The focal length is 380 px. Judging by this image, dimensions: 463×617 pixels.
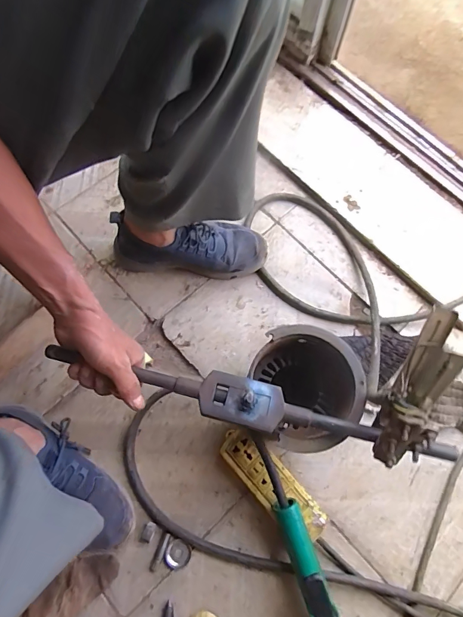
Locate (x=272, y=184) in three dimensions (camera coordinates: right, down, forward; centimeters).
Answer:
(8.0, -24.2, 75.0)

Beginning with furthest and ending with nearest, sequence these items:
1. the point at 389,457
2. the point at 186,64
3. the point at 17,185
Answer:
the point at 389,457
the point at 17,185
the point at 186,64

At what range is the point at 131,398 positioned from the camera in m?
0.429

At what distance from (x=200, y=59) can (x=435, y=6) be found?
30.43 inches

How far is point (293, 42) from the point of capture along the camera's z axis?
765mm

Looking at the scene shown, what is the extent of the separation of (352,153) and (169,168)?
19.53 inches

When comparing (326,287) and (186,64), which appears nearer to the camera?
(186,64)

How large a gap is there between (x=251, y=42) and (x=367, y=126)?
1.927 ft

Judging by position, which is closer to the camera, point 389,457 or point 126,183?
point 389,457

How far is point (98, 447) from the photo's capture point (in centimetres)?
59.6

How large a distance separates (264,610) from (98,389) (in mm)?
395

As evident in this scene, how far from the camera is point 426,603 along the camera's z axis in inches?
20.70

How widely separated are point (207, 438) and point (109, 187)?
0.497 metres

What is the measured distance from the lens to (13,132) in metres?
0.327

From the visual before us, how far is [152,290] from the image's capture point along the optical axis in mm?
677

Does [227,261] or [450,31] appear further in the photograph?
[450,31]

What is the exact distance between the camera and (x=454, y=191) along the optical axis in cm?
73.5

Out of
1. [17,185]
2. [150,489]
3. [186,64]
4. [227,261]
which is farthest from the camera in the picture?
[227,261]

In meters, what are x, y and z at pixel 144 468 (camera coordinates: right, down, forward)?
(-0.133, 0.244, 0.584)

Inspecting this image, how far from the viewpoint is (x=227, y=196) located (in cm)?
51.4

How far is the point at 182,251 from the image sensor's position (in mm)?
613

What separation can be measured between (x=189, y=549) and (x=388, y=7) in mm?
1042

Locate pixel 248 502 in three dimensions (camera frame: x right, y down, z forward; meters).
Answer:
(0.025, 0.290, 0.574)
